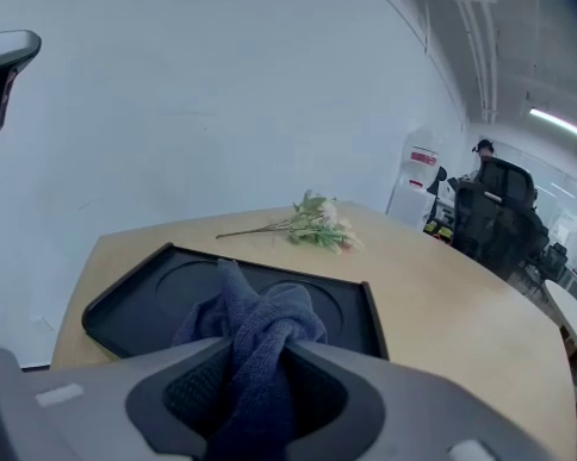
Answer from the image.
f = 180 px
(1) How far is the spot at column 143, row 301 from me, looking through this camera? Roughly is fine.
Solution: 0.18 m
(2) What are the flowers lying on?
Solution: The flowers are lying on the wooden table.
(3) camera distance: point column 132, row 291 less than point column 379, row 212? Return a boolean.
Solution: true
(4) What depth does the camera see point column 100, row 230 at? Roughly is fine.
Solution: 0.38 m
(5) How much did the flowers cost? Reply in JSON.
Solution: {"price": null, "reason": "can't tell from the photo"}
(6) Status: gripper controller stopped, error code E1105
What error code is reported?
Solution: The reported error code is E1105.
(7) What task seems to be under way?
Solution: Handling a dark blue cloth with a gripper
